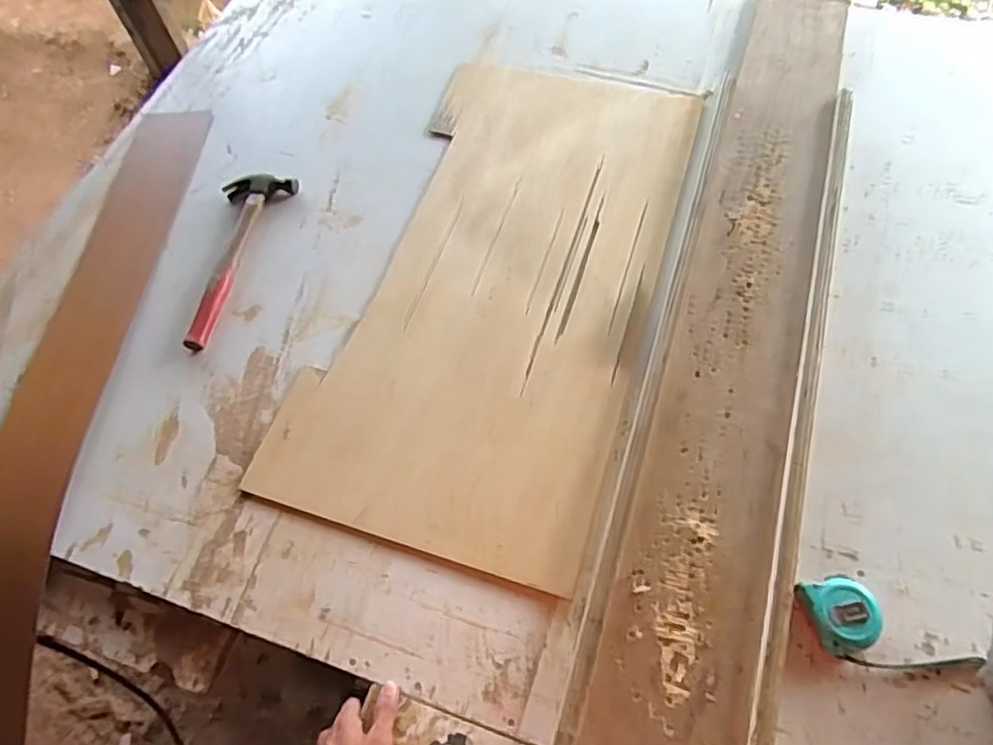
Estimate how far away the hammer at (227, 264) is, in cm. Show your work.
Edges: (289, 177), (187, 349)
Actual size across the line of sight: about 28.4 cm
Size in the image = sqrt((289 - 187)^2 + (349 - 177)^2) = 200 px
Focal length: about 630 px
Distance from the camera = focal length * actual size / size in the image = 630 * 28.4 / 200 = 89.5 cm
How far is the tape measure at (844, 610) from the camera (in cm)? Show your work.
Edges: (825, 577), (863, 651)
Actual size across the line of sight: about 7.9 cm
Size in the image = sqrt((863 - 825)^2 + (651 - 577)^2) = 83 px
Distance from the camera = focal length * actual size / size in the image = 630 * 7.9 / 83 = 60.0 cm
